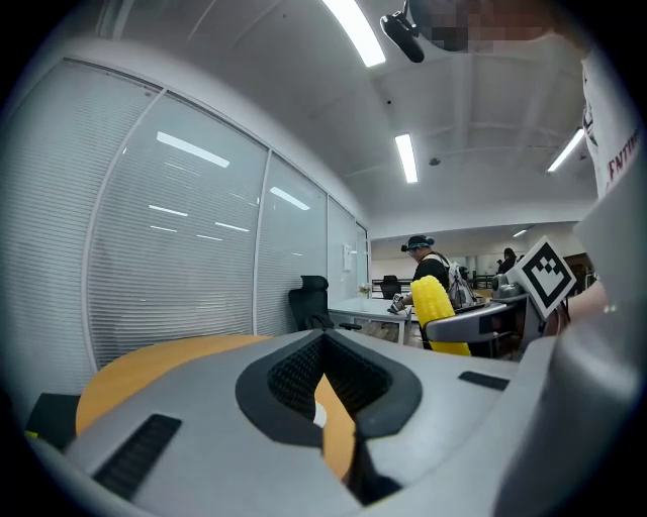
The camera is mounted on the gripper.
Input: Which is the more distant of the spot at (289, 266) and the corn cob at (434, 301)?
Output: the spot at (289, 266)
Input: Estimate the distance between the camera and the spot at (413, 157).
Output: ~178cm
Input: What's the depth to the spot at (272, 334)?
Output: ~119cm
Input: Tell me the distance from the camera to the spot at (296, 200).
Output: ~159cm
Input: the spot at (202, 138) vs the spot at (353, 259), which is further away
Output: the spot at (353, 259)
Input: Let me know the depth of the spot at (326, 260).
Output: ~200cm
